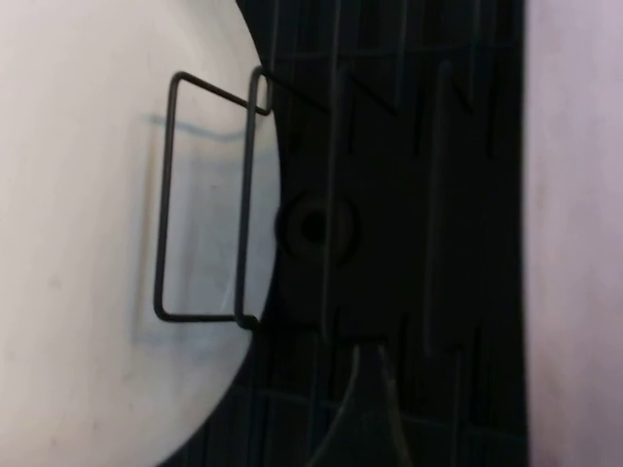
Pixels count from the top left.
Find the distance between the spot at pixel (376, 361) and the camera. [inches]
I'd estimate 4.1 in.
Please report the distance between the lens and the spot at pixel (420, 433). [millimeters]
Estimated at 253 mm.
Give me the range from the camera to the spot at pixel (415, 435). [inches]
Around 10.0 in.
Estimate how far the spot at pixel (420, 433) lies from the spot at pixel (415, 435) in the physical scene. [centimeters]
The distance is about 0.3 cm.
